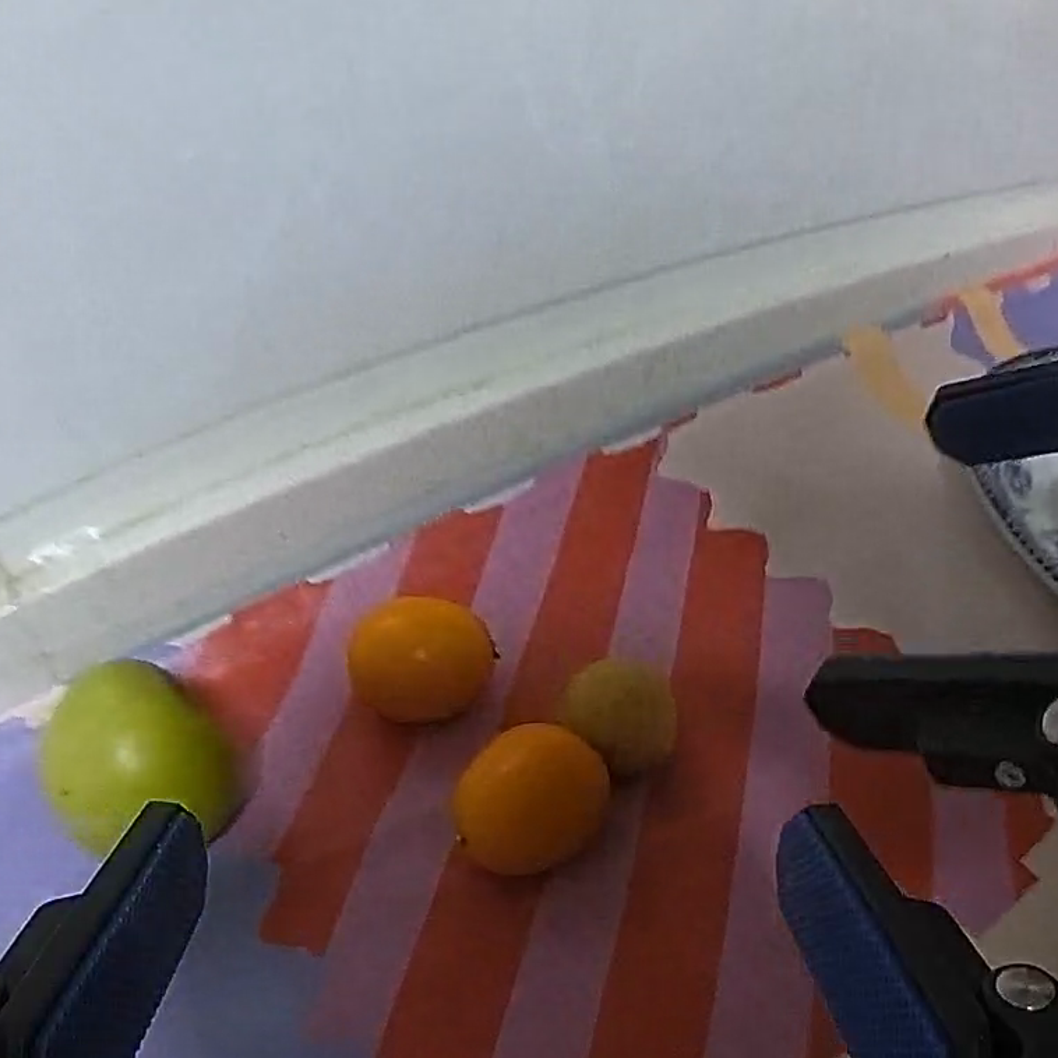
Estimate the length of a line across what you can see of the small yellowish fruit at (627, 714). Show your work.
Physical span ≈ 2.9 cm
Opposite edges: (582, 669), (670, 756)
Span in pixels = √((670 − 582)² + (756 − 669)²) = 124 px
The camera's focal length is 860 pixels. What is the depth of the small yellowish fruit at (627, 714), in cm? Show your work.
Depth = focal length × physical span ÷ span in pixels = 860 × 2.9 ÷ 124 = 20.1 cm
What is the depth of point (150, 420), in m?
0.218
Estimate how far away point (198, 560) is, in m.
0.233
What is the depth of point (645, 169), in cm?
24.8
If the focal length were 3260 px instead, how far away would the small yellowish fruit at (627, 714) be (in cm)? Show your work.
Depth = focal length × physical span ÷ span in pixels = 3260 × 2.9 ÷ 124 = 76.2 cm
